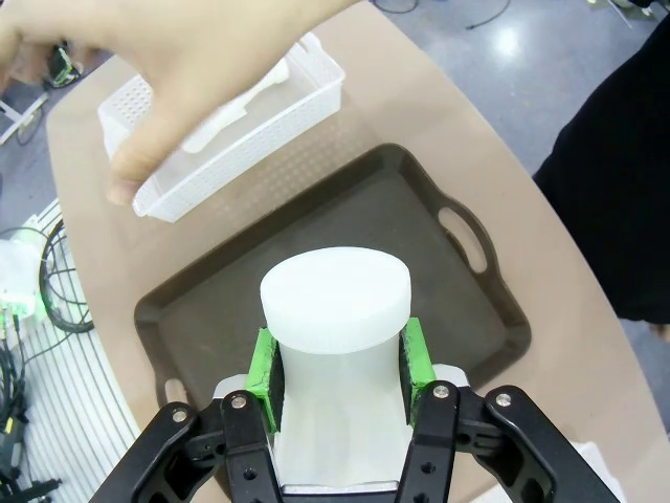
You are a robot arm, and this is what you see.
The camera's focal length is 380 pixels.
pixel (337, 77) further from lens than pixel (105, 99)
No

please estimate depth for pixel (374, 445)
I'd estimate 124 mm.

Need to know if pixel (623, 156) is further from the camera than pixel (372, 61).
No

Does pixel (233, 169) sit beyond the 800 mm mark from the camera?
No

